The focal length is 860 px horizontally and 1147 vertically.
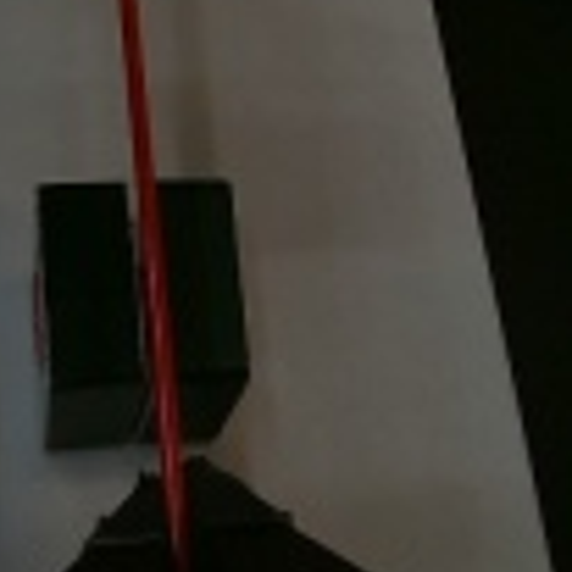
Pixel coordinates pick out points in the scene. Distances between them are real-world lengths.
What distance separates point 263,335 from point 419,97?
0.226 ft

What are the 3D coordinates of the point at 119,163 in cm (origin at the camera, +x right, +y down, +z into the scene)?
(-4.0, -2.2, 20.6)

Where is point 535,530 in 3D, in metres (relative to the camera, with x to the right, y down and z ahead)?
(0.057, 0.042, 0.204)

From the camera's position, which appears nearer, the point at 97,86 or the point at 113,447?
the point at 113,447

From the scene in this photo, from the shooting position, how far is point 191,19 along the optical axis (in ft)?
0.738

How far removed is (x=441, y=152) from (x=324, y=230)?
3.7cm

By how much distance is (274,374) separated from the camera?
0.654ft

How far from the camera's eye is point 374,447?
20.0cm

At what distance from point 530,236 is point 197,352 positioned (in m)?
0.110

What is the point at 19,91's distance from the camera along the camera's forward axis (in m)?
0.205

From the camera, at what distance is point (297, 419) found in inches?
7.77

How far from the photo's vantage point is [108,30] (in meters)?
0.217

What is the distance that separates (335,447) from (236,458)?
2.3 centimetres

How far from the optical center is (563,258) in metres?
0.231

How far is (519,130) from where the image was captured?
24.1 centimetres

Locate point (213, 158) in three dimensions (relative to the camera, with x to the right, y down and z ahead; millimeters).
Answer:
(-18, -23, 213)

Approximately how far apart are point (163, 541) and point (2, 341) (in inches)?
3.48

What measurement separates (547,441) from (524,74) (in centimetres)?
7.8

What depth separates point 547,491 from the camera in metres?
0.209
